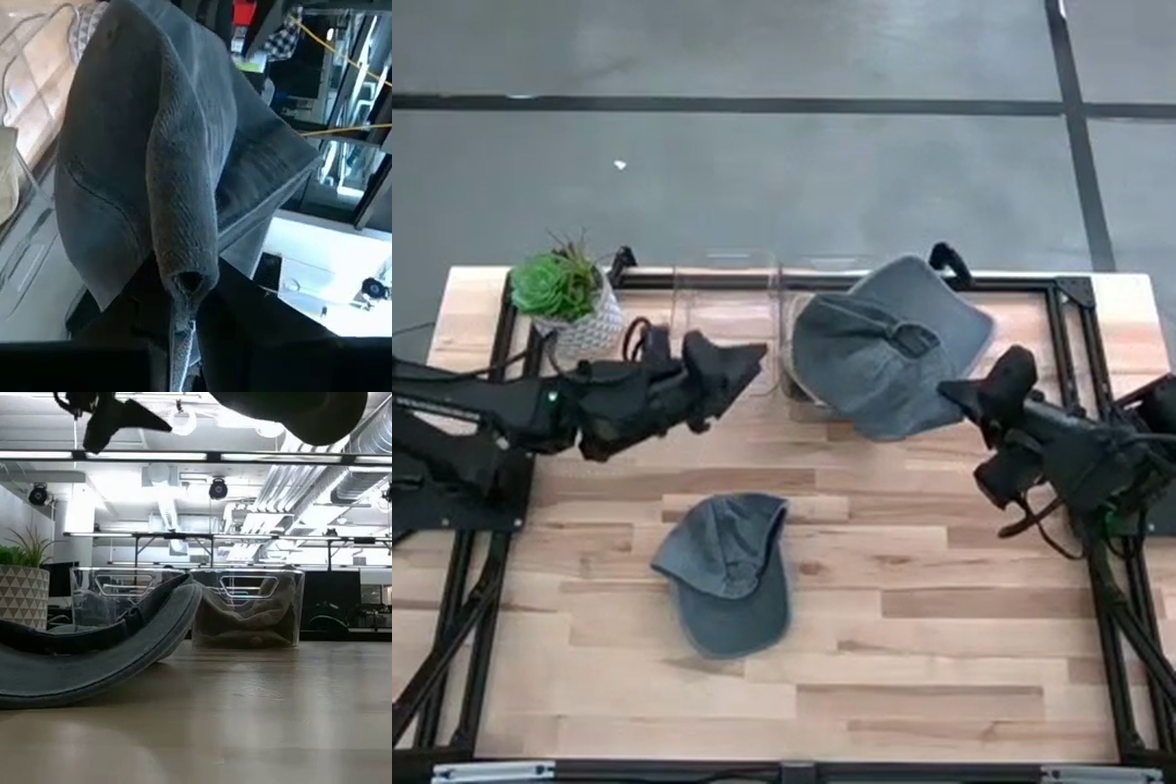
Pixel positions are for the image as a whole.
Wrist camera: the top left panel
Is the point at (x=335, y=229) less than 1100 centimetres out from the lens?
Yes.

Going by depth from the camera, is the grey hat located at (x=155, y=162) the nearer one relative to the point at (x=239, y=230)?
Yes.

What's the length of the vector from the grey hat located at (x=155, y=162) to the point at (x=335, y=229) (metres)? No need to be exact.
5.56

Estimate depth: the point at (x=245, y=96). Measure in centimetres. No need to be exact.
16

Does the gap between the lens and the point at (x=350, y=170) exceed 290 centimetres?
Yes.

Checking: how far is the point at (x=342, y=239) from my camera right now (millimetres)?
5267

